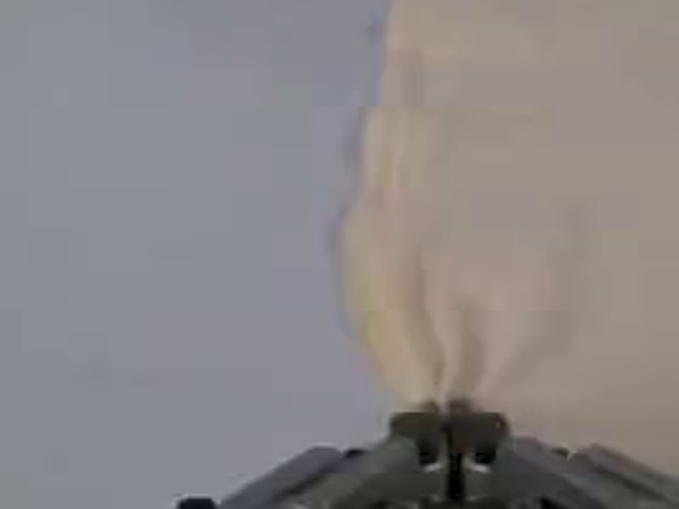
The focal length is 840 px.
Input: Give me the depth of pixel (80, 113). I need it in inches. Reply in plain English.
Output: Pixel (80, 113) is at a depth of 14.6 inches.
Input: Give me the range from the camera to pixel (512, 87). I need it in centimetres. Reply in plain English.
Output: The z-distance from the camera to pixel (512, 87) is 37.7 centimetres.
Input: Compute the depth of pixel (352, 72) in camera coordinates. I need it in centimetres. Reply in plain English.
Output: From the viewpoint of this photo, pixel (352, 72) is 39.4 centimetres away.
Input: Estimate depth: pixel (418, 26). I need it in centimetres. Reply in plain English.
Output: The camera is separated from pixel (418, 26) by 42.9 centimetres.
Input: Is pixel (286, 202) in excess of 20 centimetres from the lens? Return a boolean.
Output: True
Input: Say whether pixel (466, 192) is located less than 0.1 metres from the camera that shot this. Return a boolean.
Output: False
